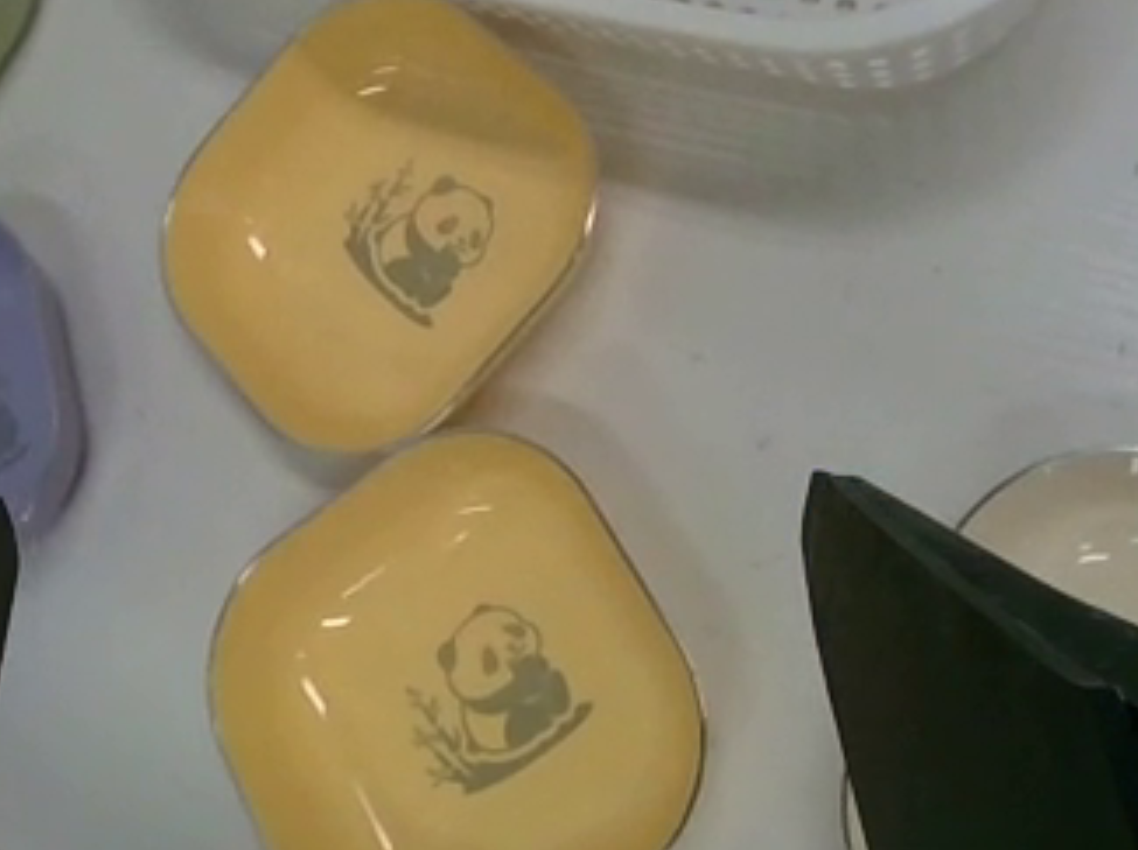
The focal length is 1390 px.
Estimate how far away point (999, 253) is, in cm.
39.6
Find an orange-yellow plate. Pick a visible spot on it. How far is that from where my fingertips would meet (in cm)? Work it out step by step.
Where the fingertips would meet: at (406, 514), depth ≈ 14.9 cm
Orange-yellow plate: at (460, 725), depth ≈ 42.8 cm
Forward = object depth - fingertip depth = 42.8 - 14.9 = 27.9 cm
Right of the fingertips ≈ 0.7 cm
Down from the fingertips ≈ 10.2 cm
Distance = √(forward² + right² + down²) = √(27.9² + 0.7² + 10.2²) = 29.7 cm
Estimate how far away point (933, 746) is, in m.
0.110
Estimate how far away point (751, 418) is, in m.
0.416
